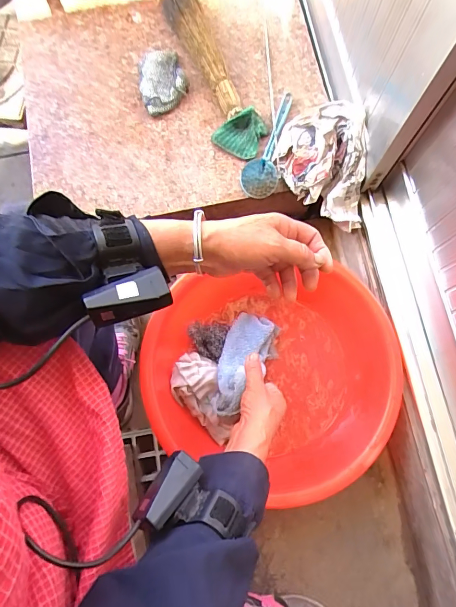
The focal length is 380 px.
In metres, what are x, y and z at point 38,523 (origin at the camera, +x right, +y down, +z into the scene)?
(-0.166, 0.193, 0.335)

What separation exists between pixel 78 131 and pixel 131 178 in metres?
0.130

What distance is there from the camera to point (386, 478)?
619mm

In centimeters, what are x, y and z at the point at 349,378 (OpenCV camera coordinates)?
(19.5, 12.1, 61.3)

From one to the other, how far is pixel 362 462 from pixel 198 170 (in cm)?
50.3

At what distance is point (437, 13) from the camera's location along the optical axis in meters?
0.381

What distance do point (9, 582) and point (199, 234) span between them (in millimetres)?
264

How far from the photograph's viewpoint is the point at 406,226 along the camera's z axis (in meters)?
0.585

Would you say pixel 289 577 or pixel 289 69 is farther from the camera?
pixel 289 69

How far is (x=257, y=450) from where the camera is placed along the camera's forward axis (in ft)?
1.307

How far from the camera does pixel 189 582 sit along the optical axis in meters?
0.278

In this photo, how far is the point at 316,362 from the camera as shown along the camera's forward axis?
2.107 ft

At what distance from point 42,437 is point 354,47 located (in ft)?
2.168

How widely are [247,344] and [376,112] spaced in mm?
383

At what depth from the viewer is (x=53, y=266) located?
0.316 m

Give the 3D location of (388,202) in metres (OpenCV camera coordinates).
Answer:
(0.257, -0.162, 0.612)

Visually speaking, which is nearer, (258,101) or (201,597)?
(201,597)

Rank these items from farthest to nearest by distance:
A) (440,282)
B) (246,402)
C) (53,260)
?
1. (440,282)
2. (246,402)
3. (53,260)

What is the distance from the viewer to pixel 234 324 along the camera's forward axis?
25.41 inches

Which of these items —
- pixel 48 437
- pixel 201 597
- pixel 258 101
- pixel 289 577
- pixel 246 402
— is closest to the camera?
pixel 201 597

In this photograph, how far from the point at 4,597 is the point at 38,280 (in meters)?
0.205

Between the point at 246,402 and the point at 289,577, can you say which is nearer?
the point at 246,402

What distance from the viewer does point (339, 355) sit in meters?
0.628
